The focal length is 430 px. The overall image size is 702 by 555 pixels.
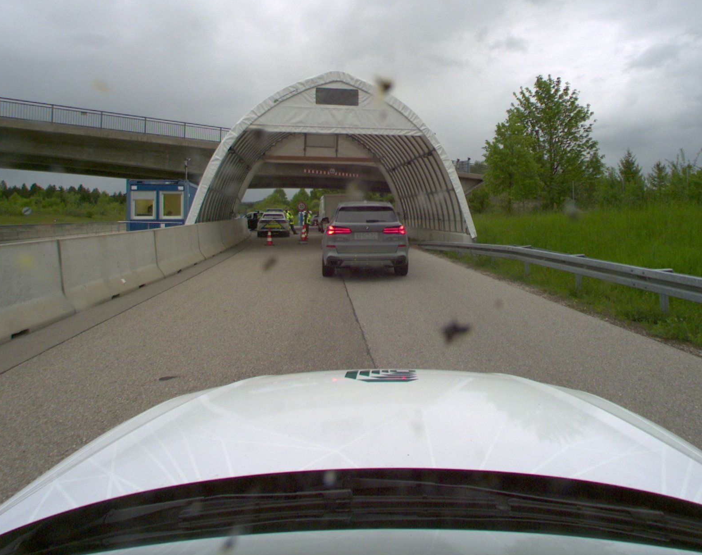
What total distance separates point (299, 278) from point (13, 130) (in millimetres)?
25327

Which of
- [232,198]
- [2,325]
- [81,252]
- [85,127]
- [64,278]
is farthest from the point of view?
[85,127]

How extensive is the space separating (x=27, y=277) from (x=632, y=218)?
1184 cm

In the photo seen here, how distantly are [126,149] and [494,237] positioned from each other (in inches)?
1024

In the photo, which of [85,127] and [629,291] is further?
[85,127]

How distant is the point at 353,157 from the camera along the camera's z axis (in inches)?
1011

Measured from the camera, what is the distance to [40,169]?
117ft

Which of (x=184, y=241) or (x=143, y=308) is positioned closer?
(x=143, y=308)

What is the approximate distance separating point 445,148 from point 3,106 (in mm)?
25159

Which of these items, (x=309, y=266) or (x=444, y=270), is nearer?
(x=444, y=270)

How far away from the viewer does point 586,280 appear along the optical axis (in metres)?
8.11

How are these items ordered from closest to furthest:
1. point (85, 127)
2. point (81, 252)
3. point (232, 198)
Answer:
point (81, 252) → point (232, 198) → point (85, 127)

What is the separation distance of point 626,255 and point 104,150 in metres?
31.0

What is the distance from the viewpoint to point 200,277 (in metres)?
10.4

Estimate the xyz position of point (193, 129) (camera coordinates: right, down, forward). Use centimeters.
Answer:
(-1109, -1034, 2994)

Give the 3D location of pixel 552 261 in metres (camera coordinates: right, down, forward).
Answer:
(3.87, -0.30, 8.13)

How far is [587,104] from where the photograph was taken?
96.1 feet

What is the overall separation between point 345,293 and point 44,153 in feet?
92.2

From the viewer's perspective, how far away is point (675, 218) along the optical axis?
31.7ft

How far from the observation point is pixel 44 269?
6.57m

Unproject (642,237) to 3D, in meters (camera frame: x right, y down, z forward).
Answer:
(6.64, -0.88, 9.47)

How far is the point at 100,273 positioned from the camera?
800 centimetres

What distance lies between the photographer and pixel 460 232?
687 inches
